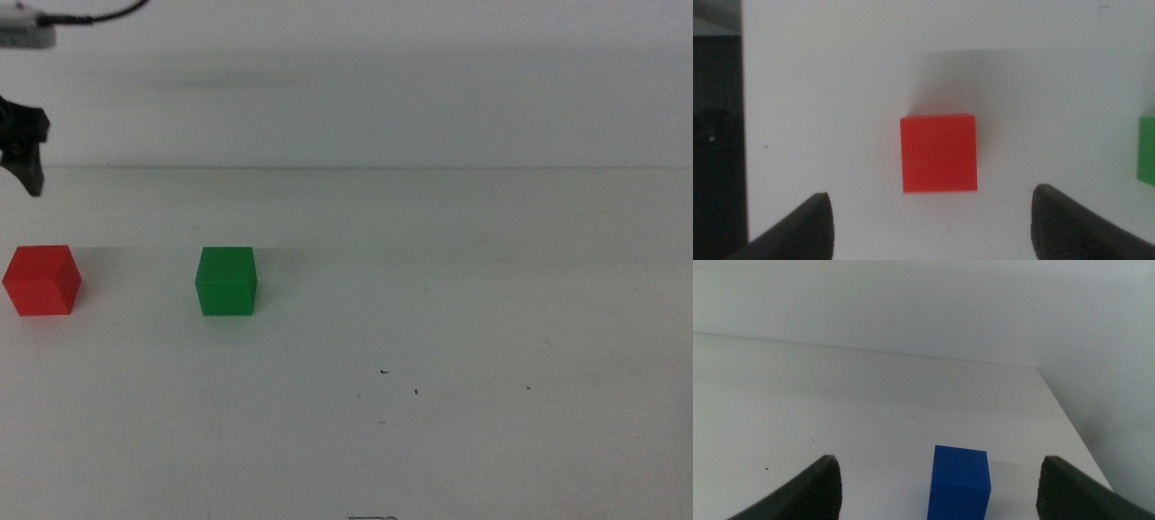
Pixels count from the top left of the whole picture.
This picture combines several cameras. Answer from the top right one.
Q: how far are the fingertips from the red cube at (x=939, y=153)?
9.0cm.

